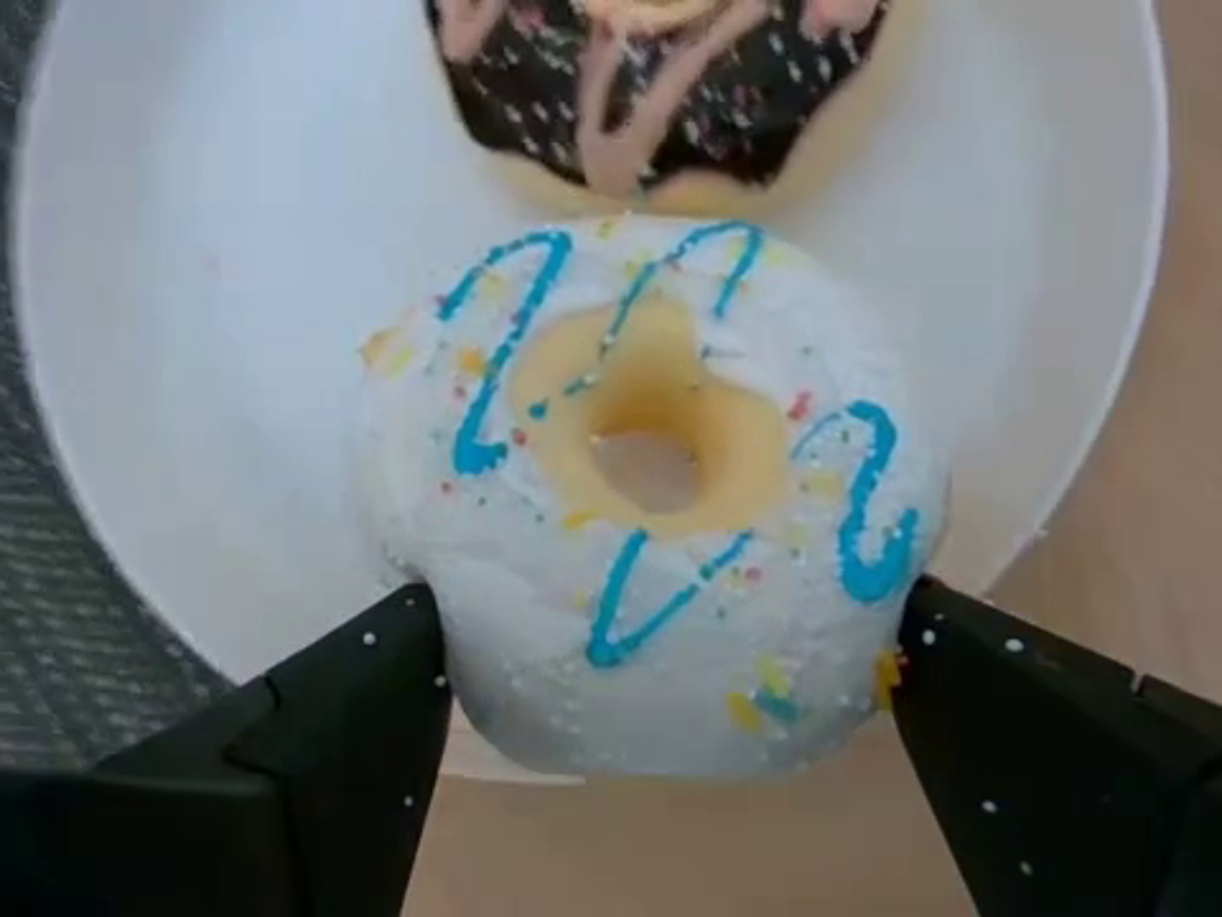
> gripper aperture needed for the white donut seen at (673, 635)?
About 63 millimetres.
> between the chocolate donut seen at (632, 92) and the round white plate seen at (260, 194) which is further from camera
The round white plate.
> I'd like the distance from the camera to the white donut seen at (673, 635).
About 81 millimetres.
